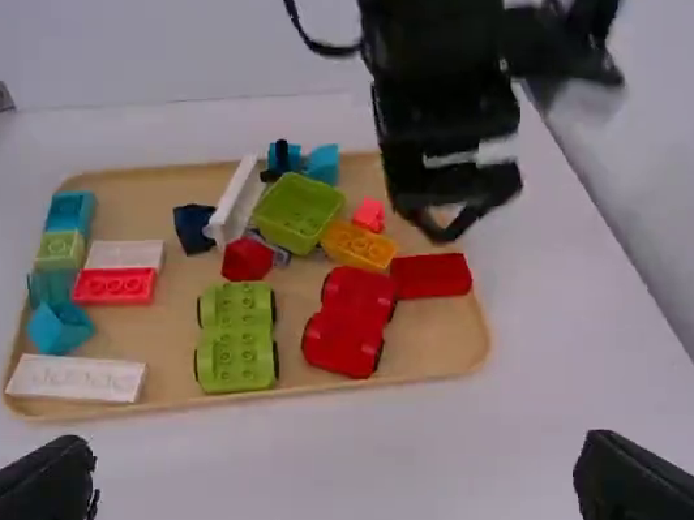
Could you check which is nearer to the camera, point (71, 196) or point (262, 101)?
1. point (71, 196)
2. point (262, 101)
1.
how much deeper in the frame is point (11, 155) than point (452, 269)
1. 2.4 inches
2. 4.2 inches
2.
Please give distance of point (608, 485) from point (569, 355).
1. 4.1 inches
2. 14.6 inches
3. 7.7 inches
2.
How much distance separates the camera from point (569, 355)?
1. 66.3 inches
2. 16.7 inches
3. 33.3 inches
2.
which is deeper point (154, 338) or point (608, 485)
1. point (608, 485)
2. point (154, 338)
2.
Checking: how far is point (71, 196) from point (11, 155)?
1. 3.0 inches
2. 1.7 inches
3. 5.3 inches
3.
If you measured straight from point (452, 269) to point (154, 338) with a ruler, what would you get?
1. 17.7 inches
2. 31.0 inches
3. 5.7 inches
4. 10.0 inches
4.
